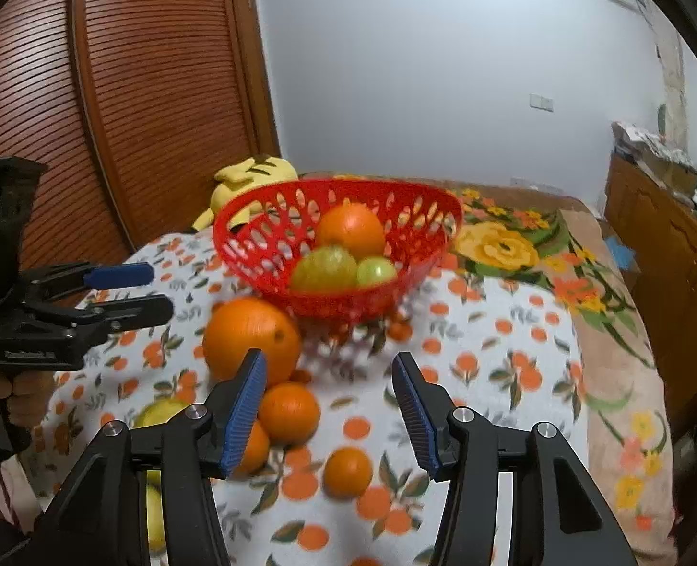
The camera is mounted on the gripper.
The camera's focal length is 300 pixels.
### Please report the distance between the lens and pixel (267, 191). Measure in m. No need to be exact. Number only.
0.35

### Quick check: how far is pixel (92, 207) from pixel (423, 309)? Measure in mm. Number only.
920

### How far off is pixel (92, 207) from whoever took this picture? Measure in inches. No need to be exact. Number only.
24

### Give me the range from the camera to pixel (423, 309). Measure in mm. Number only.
306

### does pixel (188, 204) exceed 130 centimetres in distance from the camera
No

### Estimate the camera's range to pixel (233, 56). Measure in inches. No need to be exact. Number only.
35

